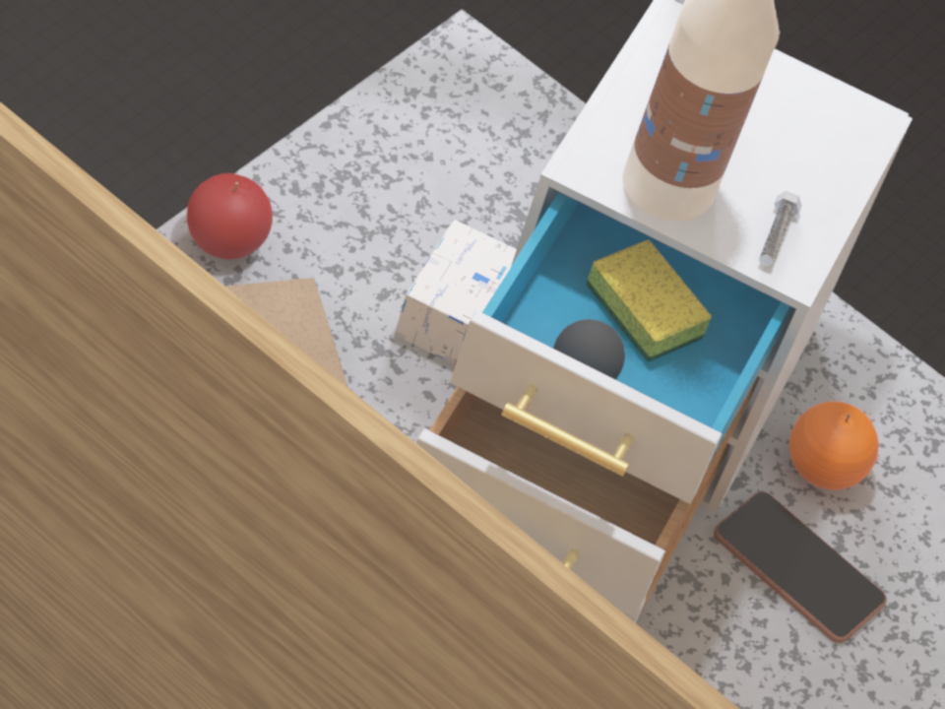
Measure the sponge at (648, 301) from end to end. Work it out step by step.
Actual size ≈ 9.5 cm
Endpoints: (611, 254), (684, 346)
Apparent size = √((684 − 611)² + (346 − 254)²) = 117 px
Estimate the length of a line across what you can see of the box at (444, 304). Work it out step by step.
Actual size ≈ 11.5 cm
Endpoints: (420, 347), (484, 234)
Apparent size = √((484 − 420)² + (347 − 234)²) = 130 px
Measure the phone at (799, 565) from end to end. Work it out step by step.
Actual size ≈ 14.6 cm
Endpoints: (735, 509), (865, 623)
Apparent size = √((865 − 735)² + (623 − 509)²) = 173 px
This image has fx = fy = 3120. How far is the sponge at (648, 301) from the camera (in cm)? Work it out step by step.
Depth = focal length × actual size ÷ apparent size = 3120 × 9.5 ÷ 117 = 253.3 cm
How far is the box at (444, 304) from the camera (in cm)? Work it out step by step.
Depth = focal length × actual size ÷ apparent size = 3120 × 11.5 ÷ 130 = 276.0 cm
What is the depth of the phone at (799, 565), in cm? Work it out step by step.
Depth = focal length × actual size ÷ apparent size = 3120 × 14.6 ÷ 173 = 263.3 cm
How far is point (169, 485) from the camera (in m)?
2.14
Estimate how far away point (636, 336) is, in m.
2.48
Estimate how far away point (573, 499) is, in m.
2.50
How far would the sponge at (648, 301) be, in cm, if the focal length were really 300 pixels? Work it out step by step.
Depth = focal length × actual size ÷ apparent size = 300 × 9.5 ÷ 117 = 24.4 cm
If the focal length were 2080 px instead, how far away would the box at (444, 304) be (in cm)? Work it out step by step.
Depth = focal length × actual size ÷ apparent size = 2080 × 11.5 ÷ 130 = 184.0 cm
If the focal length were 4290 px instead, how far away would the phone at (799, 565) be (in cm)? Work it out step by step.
Depth = focal length × actual size ÷ apparent size = 4290 × 14.6 ÷ 173 = 362.0 cm
